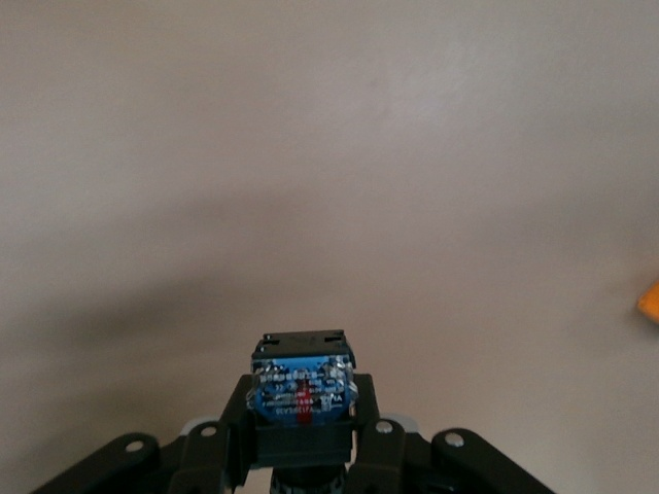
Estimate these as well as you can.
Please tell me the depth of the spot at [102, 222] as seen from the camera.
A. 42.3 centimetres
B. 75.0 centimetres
A.
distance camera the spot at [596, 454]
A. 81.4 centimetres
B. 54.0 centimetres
B.
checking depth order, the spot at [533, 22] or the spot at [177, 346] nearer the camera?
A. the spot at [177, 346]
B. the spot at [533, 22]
B.
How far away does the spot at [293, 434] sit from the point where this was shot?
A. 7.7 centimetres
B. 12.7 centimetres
B.
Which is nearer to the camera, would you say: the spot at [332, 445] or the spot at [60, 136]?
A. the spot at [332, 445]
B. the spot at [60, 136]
A.
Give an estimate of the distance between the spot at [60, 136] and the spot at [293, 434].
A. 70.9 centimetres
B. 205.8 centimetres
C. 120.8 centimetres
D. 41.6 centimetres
D.
